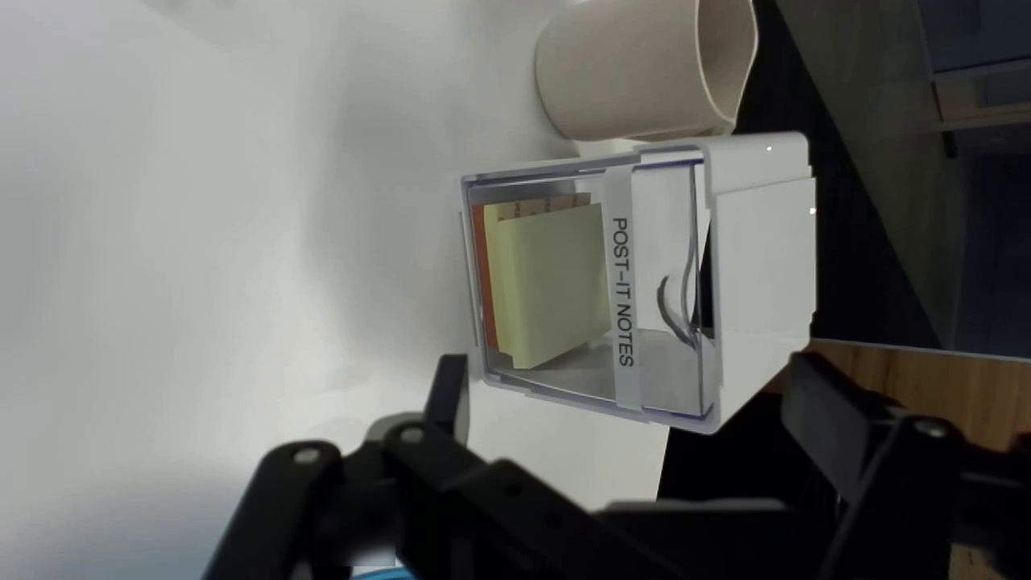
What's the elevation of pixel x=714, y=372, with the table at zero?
It's 13.6 centimeters up.
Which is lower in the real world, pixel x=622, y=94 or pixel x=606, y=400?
It's pixel x=622, y=94.
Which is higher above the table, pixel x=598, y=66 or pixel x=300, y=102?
Pixel x=598, y=66 is higher.
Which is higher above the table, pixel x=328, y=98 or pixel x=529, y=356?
It's pixel x=529, y=356.
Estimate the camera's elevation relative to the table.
It's 22.9 centimeters up.
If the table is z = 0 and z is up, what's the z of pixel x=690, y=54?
It's 10.2 centimeters up.
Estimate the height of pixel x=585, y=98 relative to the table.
It's 3.8 centimeters up.
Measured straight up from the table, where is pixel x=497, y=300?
Its height is 2.2 centimeters.
